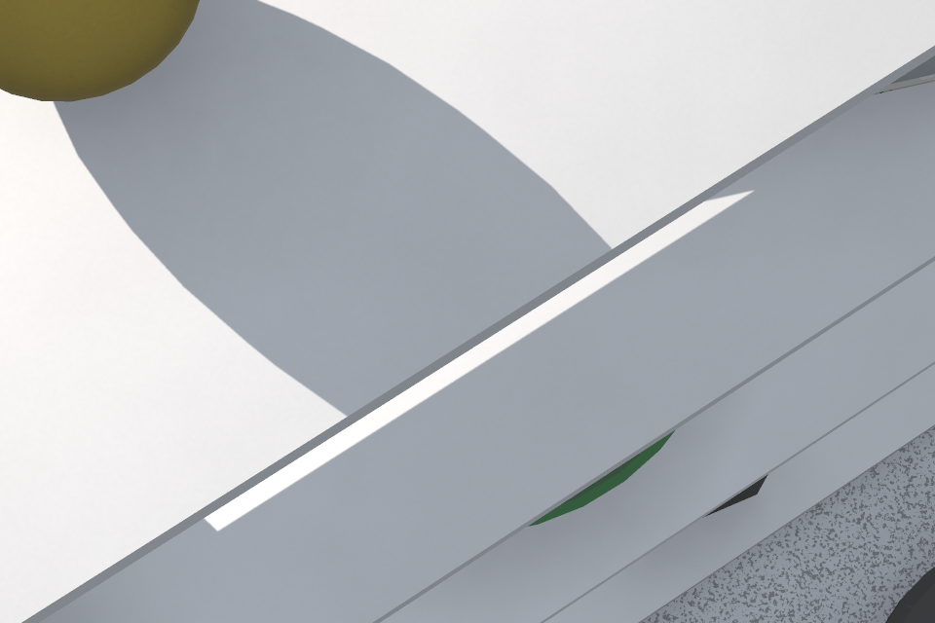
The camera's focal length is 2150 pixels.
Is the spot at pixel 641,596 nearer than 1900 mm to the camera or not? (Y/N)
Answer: Y
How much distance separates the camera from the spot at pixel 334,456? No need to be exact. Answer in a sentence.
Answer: As far as I can tell, the spot at pixel 334,456 is 518 mm from the camera.
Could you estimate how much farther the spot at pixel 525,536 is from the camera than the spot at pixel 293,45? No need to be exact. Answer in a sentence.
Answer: Measured from the camera, the spot at pixel 525,536 sits behind the spot at pixel 293,45 by 338 mm.
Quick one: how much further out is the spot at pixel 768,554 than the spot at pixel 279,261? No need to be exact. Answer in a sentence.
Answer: How much farther the spot at pixel 768,554 is than the spot at pixel 279,261 from the camera: 534 mm.
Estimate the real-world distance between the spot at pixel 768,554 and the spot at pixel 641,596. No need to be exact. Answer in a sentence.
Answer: The spot at pixel 768,554 and the spot at pixel 641,596 are 56 mm apart.
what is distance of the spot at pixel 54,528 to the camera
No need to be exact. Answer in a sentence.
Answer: The spot at pixel 54,528 sits 331 mm from the camera.
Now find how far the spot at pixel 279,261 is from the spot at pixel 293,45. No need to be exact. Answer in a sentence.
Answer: Taking depth into account, the spot at pixel 293,45 and the spot at pixel 279,261 are 38 mm apart.
